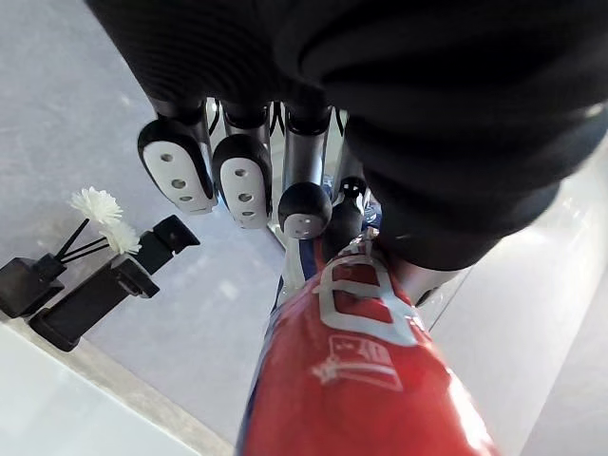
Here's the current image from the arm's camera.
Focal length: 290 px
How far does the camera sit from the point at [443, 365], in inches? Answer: About 2.5 in.
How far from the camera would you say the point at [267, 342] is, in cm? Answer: About 7.3 cm.
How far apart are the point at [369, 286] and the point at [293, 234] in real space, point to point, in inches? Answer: About 2.5 in.
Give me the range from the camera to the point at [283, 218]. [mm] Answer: About 132 mm.
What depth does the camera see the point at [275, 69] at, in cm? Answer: About 6.4 cm.
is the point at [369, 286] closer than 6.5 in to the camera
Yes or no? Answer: Yes.
